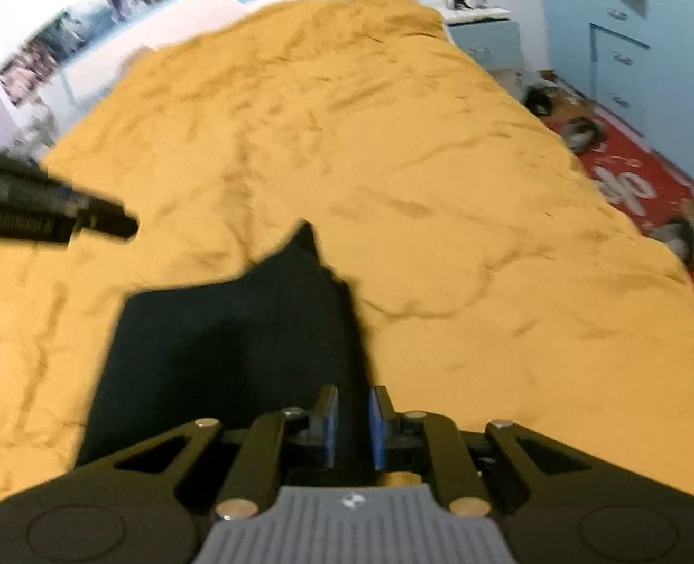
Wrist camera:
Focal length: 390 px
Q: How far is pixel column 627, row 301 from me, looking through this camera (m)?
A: 0.236
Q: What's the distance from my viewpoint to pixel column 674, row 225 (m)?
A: 0.816
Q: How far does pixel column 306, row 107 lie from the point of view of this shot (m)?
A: 0.684
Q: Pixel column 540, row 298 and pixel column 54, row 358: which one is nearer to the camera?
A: pixel column 540, row 298
